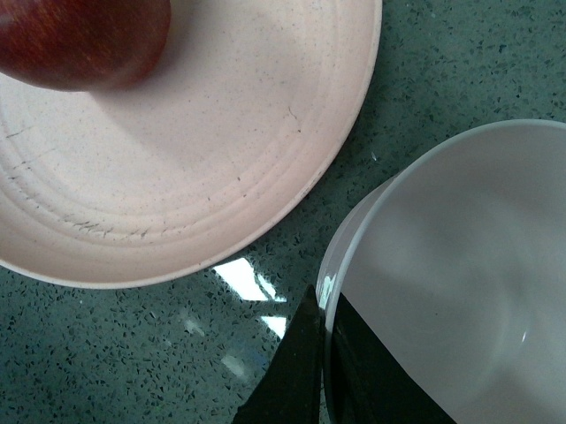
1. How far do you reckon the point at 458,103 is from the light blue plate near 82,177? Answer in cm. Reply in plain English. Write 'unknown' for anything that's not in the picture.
unknown
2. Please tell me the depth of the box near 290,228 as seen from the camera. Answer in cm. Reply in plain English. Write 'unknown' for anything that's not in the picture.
unknown
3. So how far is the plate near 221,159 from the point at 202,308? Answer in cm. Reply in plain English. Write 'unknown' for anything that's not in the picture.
Estimated: 7.2 centimetres.
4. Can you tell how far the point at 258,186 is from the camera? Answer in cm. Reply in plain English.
The depth is 16.2 centimetres.
